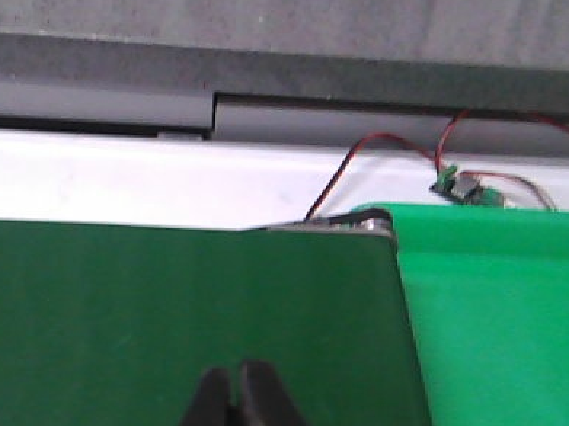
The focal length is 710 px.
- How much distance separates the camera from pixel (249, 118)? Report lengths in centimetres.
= 59.9
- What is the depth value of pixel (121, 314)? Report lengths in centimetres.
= 37.0
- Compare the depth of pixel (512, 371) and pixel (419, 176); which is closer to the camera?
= pixel (512, 371)
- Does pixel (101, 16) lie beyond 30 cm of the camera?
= yep
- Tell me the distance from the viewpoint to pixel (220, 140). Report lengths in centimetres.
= 61.3
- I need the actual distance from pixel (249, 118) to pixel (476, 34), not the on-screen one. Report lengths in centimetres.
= 19.2
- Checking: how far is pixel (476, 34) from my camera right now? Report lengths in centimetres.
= 58.8
